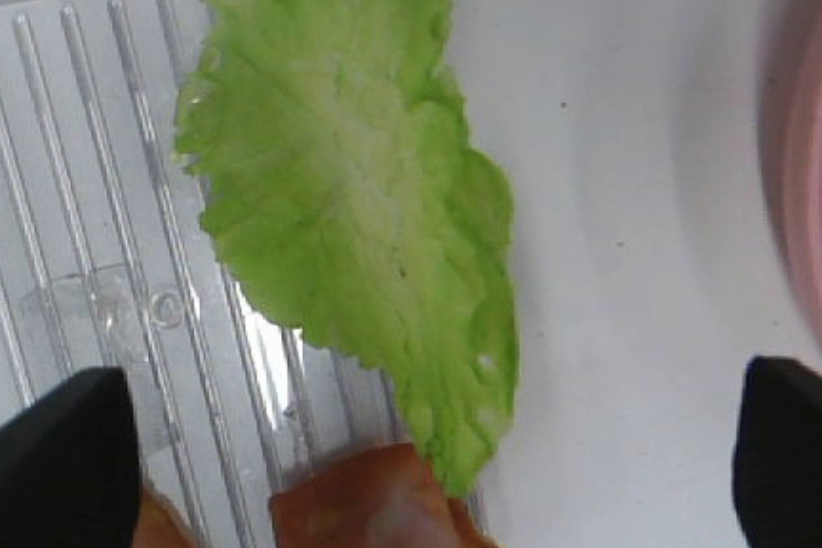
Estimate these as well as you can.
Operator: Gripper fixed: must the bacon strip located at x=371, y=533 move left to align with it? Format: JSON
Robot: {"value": false}
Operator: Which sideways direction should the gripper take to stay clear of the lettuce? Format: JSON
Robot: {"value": "right"}
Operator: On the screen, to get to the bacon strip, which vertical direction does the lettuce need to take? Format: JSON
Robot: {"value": "down"}
